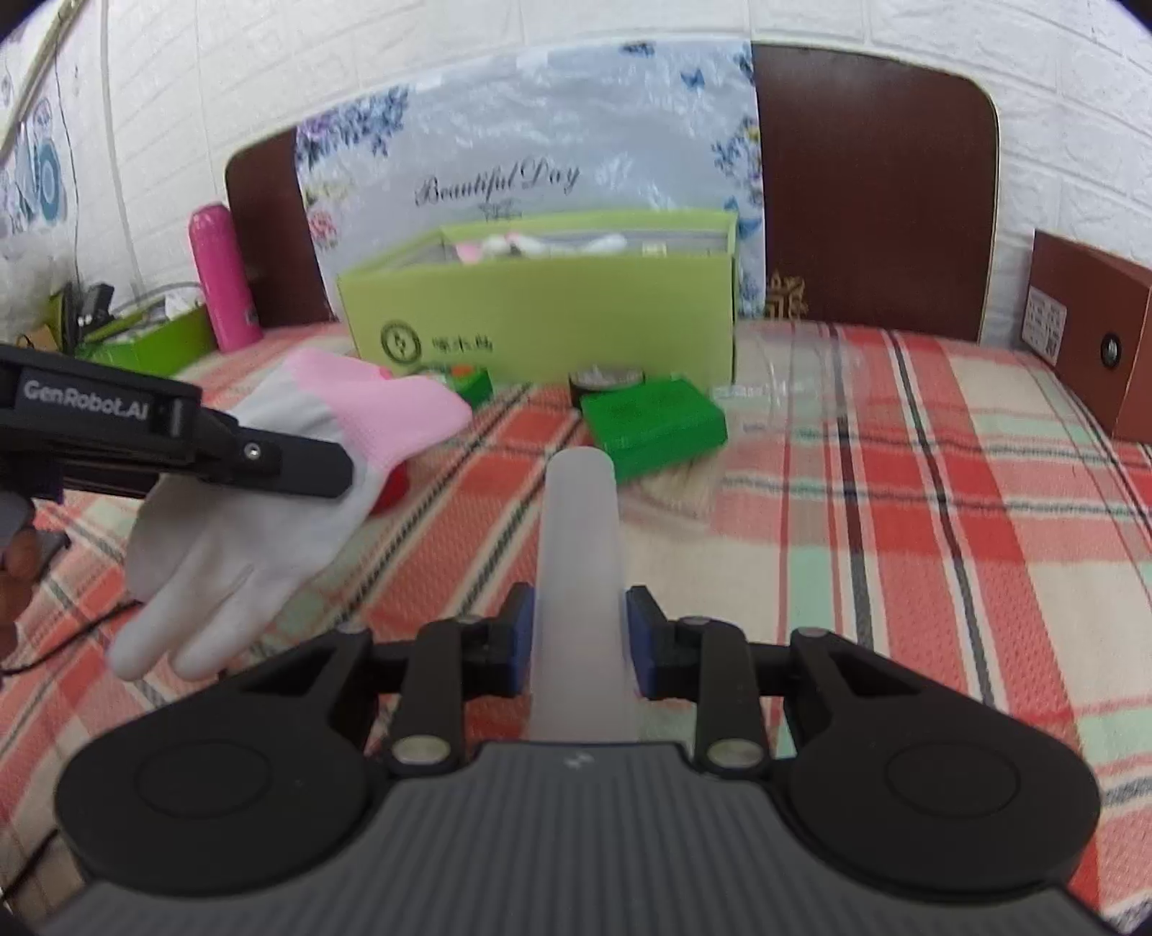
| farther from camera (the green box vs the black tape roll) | The black tape roll |
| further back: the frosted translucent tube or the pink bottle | The pink bottle |
